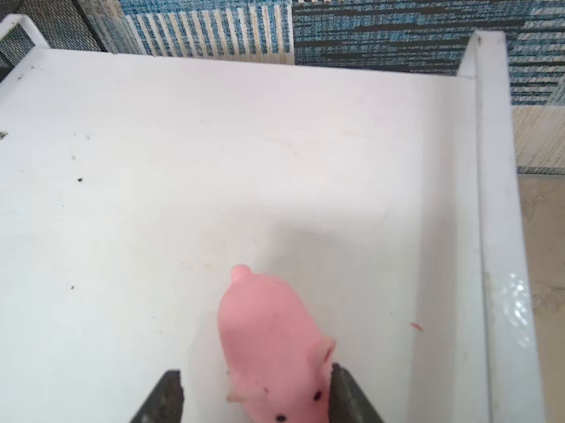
What vertical correction in the tool frame aligns the tool tip with the pink pig at x=276, y=347 (meters)?

0.008 meters up relative to the gripper axis.

how much further does the gripper need to advance to be level with the pink pig at x=276, y=347
Use meters.

Approximately 0.008 meters.

What lateral offset do the fingertips have to make up to be aligned with the pink pig at x=276, y=347 (meters)?

From here, 0.007 meters right.

